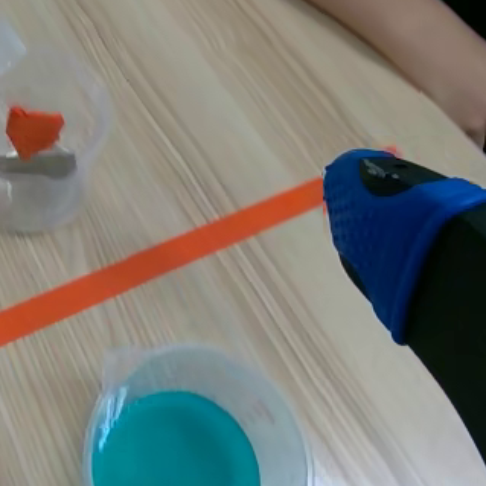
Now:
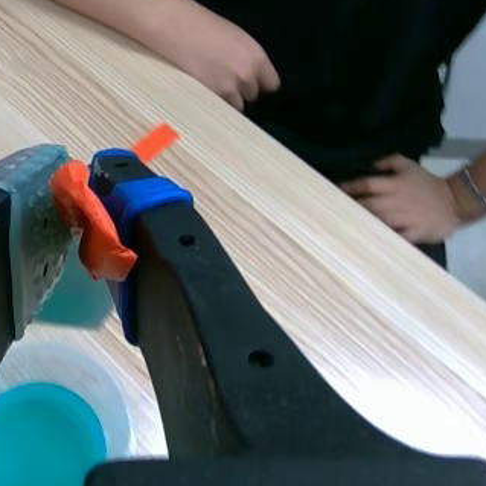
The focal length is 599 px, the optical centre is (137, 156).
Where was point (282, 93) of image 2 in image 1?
out of view
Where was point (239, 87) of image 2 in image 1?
out of view
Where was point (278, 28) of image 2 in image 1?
out of view
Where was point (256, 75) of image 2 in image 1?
out of view
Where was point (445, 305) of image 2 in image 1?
out of view
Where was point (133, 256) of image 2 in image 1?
on the gripper
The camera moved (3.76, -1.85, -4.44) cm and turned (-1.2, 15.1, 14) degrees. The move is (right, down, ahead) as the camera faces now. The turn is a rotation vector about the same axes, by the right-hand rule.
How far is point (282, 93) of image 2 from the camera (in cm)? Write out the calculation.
Same point in image 1: out of view, so can't triangulate
Estimated depth ~ 61.4 cm
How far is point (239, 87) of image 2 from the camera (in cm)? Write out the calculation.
Same point in image 1: out of view, so can't triangulate
Estimated depth ~ 57.9 cm
